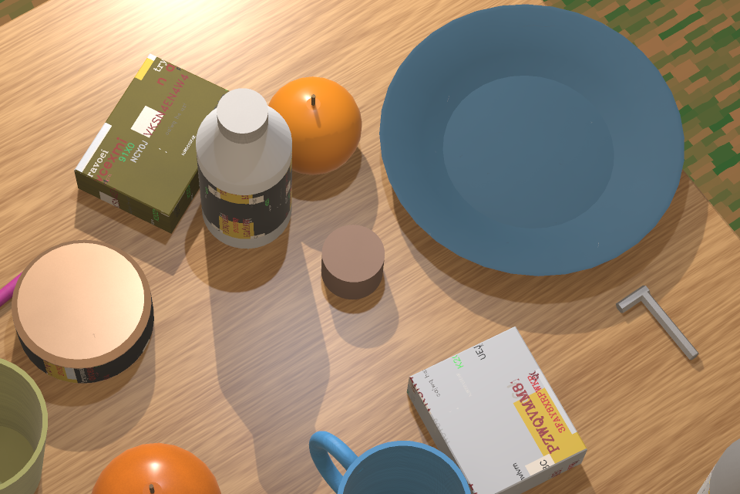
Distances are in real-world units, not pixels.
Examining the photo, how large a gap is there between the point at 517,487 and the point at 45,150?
37.8 centimetres

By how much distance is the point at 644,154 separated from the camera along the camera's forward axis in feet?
4.132

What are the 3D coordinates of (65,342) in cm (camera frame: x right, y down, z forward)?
(-18.3, 5.7, 116.6)

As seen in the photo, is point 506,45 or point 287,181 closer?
point 287,181

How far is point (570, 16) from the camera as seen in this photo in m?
1.287

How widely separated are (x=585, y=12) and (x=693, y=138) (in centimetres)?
18.4

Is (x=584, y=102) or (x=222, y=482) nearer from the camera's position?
(x=222, y=482)

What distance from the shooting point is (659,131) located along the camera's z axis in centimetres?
126.0

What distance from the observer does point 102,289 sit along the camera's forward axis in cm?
118.1

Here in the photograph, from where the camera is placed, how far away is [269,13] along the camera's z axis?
1.307m

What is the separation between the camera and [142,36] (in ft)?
4.252

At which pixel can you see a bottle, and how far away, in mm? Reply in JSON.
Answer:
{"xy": [245, 170], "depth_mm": 1146}

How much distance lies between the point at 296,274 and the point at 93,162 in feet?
0.481

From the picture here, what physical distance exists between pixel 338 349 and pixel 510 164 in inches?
6.73

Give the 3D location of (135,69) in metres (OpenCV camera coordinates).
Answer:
(-0.156, -0.118, 1.286)

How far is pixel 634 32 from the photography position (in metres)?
2.066

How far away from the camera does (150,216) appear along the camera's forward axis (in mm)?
1228
